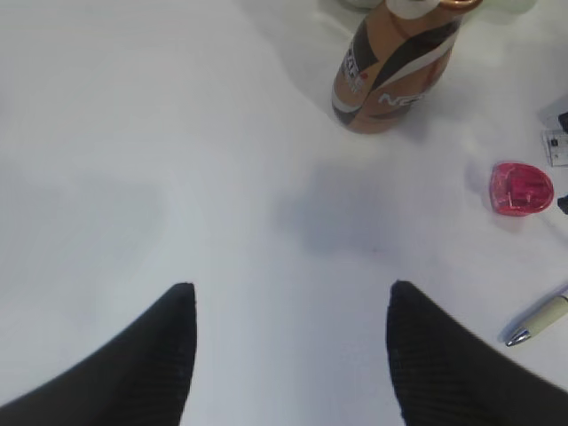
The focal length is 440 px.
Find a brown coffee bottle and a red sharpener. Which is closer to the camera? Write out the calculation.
Brown coffee bottle: at (397, 57), depth ≈ 23.7 cm
Red sharpener: at (521, 190), depth ≈ 31.7 cm
Depths: 23.7 < 31.7
Answer: brown coffee bottle
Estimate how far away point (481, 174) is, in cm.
33.5
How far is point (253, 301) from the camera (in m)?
0.295
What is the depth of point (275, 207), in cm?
31.1
